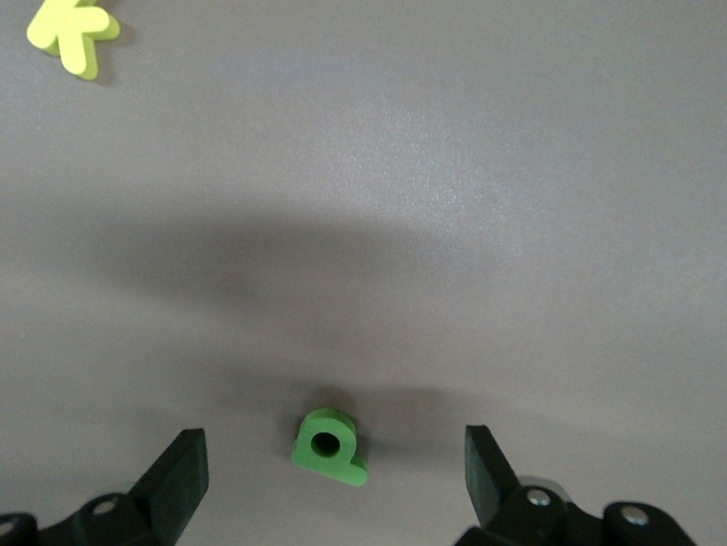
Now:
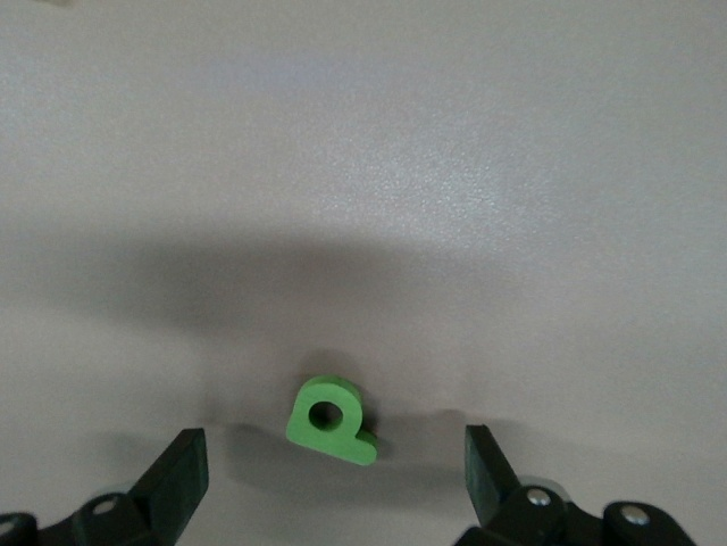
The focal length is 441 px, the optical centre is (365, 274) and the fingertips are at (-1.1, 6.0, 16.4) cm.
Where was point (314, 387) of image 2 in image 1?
[315, 420]
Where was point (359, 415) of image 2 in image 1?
[354, 444]
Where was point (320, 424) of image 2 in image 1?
[320, 451]
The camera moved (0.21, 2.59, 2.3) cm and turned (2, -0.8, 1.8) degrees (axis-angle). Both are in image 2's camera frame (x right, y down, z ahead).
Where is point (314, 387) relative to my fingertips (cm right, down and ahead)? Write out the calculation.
In image 1: (315, 420)
Lens distortion: small
Corrected for the turn = (315, 420) rotated by (-2, 0.8, -1.8) degrees = (326, 438)
Parallax in y = 438 − 387 = 51 px
Pixels from centre = 438 − 274 = 164 px
Depth = (focal length × move down − pixels from centre × move ahead) / parallax = (441 × 2.59 − 164 × 2.3) / 51 = (1142.19 − 377.2) / 51 = 764.99 / 51 = 15.0 cm
Right of the camera = (x − centre x) × depth / focal length = (314 − 365) × 15.0 / 441 = -1.7 cm
Down from the camera = (y − centre y) × depth / focal length = (387 − 274) × 15.0 / 441 = 3.8 cm
Offset = (right, down, depth) − fingertips = (-1.7, 3.8, 15.0) − (-1.1, 6.0, 16.4) = (-0.6, -2.2, -1.4) cm
Between the fingers? no
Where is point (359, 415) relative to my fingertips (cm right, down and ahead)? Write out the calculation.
In image 1: (354, 444)
Lens distortion: small
Corrected for the turn = (354, 444) rotated by (-2, 0.8, -1.8) degrees = (366, 462)
Parallax in y = 462 − 415 = 47 px
Pixels from centre = 462 − 274 = 188 px
Depth = (focal length × move down − pixels from centre × move ahead) / parallax = (441 × 2.59 − 188 × 2.3) / 47 = (1142.19 − 432.4) / 47 = 709.79 / 47 = 15.1 cm
Right of the camera = (x − centre x) × depth / focal length = (359 − 365) × 15.1 / 441 = -0.2 cm
Down from the camera = (y − centre y) × depth / focal length = (415 − 274) × 15.1 / 441 = 4.8 cm
Offset = (right, down, depth) − fingertips = (-0.2, 4.8, 15.1) − (-1.1, 6.0, 16.4) = (0.9, -1.2, -1.3) cm
Between the fingers? maybe
